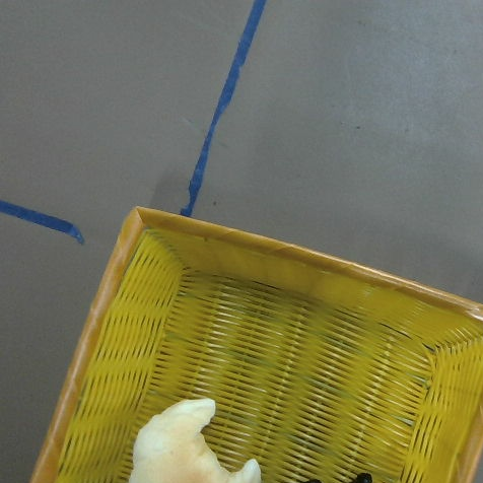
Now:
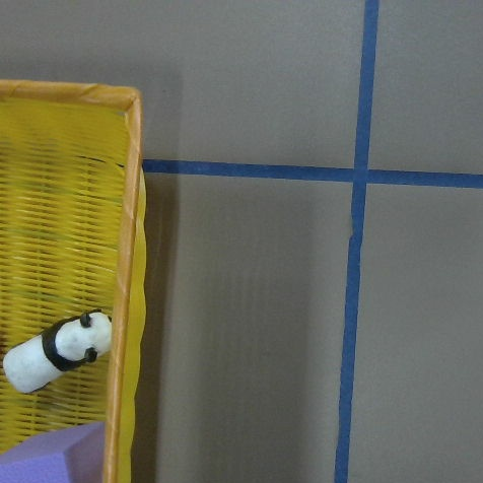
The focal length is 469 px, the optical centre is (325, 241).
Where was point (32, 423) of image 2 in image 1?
out of view
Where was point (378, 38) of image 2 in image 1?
out of view
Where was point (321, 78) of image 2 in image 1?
out of view
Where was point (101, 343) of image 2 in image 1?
out of view
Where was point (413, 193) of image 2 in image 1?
out of view
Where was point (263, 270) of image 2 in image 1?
out of view
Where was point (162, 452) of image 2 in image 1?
out of view
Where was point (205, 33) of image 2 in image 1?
out of view
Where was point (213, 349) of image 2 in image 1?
out of view
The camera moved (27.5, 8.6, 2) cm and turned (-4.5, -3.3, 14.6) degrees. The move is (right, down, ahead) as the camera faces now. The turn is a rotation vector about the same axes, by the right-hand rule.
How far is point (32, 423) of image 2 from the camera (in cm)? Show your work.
Match in image 1: out of view, so can't triangulate
Estimated depth ≈ 36.0 cm
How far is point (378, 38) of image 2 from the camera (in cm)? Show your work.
Match in image 1: out of view, so can't triangulate
Estimated depth ≈ 35.8 cm
